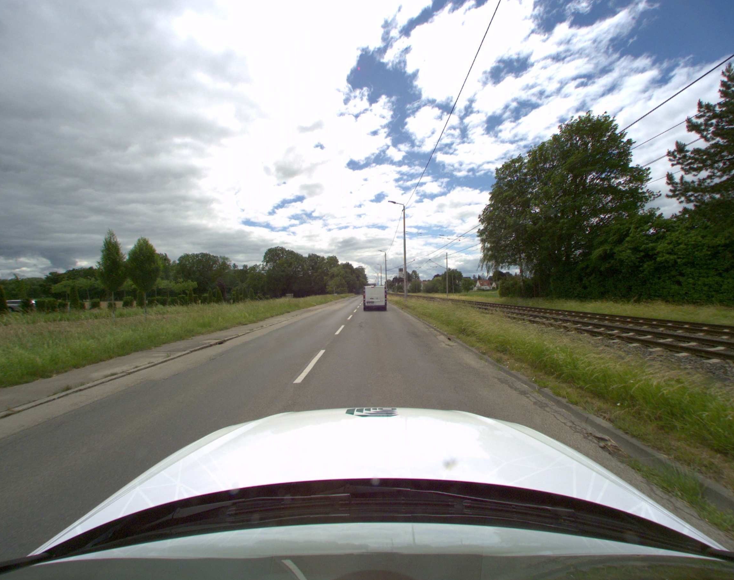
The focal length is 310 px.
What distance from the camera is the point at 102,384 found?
18.4 ft

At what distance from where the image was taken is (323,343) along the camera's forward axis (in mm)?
9142

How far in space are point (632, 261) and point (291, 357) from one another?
27.4 metres

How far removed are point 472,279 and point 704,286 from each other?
6118 cm

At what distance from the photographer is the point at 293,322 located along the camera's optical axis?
16642mm

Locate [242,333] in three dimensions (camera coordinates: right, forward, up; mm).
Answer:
(-4973, 12313, -1705)

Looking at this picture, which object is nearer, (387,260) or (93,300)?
(93,300)

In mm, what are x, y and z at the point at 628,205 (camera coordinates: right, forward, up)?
(22546, 26852, 7204)

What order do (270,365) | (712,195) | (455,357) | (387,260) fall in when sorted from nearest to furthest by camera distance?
(270,365) < (455,357) < (712,195) < (387,260)

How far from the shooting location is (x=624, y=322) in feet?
43.0

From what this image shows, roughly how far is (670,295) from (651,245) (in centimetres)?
356

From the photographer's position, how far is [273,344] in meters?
9.51

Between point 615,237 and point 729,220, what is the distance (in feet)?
19.6

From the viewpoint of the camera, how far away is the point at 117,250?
1868 centimetres

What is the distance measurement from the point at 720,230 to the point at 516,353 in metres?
22.2

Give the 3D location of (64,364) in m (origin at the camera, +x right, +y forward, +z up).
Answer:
(-6.37, 6.53, -1.56)

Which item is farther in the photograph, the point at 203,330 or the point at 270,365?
the point at 203,330

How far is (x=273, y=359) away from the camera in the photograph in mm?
7248

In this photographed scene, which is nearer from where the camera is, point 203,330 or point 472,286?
point 203,330

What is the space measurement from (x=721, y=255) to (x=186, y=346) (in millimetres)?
27548

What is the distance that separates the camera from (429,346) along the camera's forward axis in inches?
341

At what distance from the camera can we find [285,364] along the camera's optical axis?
21.9 ft

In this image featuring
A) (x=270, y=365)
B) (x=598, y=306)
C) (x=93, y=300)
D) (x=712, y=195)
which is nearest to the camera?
(x=270, y=365)
